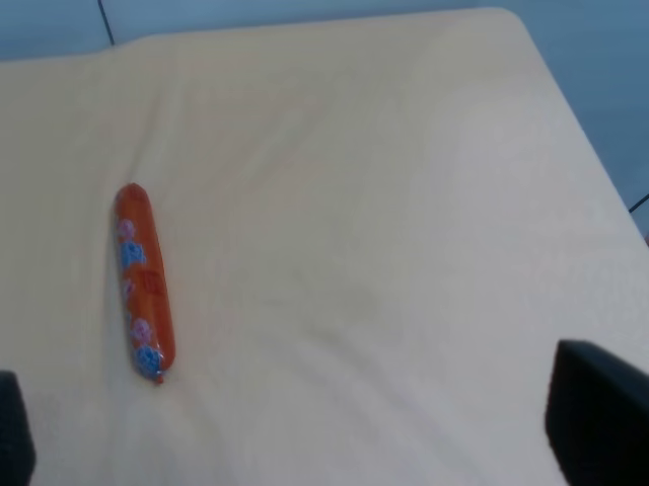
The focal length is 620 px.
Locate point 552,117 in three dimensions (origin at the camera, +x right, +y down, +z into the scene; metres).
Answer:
(0.195, -0.122, 0.553)

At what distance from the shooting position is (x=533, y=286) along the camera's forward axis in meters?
0.45

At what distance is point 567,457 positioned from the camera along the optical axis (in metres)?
0.11

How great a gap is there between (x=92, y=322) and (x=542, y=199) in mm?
350

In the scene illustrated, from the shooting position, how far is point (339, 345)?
420 millimetres

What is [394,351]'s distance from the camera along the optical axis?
0.42m

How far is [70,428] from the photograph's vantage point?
38.8 centimetres

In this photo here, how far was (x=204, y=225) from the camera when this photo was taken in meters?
0.48

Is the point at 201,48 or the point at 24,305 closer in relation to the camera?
the point at 24,305

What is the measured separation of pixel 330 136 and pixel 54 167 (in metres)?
0.23

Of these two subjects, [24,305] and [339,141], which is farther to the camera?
[339,141]

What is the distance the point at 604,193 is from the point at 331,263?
228 mm

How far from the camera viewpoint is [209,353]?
417 mm

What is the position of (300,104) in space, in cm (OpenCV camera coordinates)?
(-2.7, -13.7, 56.3)

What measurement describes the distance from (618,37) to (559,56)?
2.51 inches

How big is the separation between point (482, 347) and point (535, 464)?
0.08 metres

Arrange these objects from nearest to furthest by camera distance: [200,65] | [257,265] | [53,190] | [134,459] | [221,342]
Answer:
1. [134,459]
2. [221,342]
3. [257,265]
4. [53,190]
5. [200,65]

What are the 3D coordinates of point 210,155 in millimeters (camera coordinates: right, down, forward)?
(-101, -85, 526)

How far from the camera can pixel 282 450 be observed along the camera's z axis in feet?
1.24

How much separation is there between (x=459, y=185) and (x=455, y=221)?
3.8cm

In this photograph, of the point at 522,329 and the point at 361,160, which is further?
the point at 361,160

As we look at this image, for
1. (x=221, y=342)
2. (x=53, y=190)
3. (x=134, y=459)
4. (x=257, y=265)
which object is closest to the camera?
(x=134, y=459)

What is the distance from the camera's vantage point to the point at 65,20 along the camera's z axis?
60.6 centimetres
